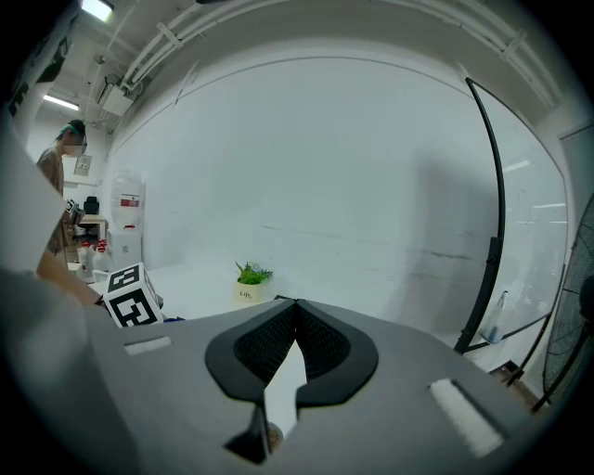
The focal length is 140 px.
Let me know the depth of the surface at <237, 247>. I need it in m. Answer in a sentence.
The distance between the lens and the surface at <237, 247> is 0.642 m.
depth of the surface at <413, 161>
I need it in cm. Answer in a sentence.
From the lens, the surface at <413, 161> is about 45.8 cm away.
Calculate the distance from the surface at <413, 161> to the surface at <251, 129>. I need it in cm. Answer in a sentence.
The direct distance between the surface at <413, 161> and the surface at <251, 129> works out to 79.3 cm.
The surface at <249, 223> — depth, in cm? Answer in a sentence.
From where the picture was taken, the surface at <249, 223> is about 62.3 cm away.
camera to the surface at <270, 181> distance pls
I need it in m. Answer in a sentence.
Looking through the camera, the surface at <270, 181> is about 0.595 m away.
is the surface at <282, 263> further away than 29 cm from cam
Yep
